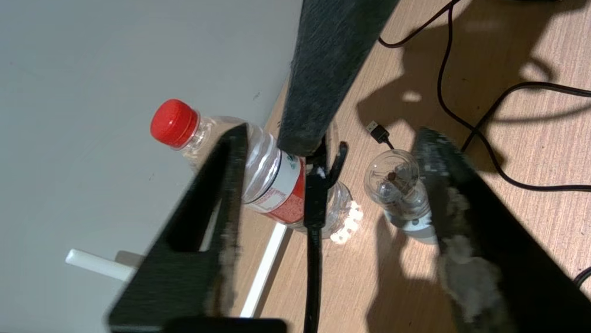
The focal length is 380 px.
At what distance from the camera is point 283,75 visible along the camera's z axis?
581mm

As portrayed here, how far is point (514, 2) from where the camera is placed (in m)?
0.388

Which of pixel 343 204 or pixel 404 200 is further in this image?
pixel 343 204

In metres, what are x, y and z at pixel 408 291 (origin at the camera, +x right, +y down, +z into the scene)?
(0.099, 0.110, 0.338)

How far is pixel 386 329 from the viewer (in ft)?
1.107

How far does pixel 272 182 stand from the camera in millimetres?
319

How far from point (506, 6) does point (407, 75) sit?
12.1 cm

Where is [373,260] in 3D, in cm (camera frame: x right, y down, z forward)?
(7.5, 9.0, 37.0)

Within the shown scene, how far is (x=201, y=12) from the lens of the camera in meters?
0.469

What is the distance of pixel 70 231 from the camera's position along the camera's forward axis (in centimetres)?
39.6

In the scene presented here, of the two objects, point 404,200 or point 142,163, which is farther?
point 142,163

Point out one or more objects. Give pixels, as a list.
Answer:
- bottle (253, 166)

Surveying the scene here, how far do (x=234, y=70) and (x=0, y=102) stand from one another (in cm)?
26.0

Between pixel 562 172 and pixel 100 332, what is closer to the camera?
pixel 562 172

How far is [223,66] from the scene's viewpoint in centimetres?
50.3

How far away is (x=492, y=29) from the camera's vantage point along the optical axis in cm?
39.1

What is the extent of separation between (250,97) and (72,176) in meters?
0.247

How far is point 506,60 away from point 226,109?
33.4cm
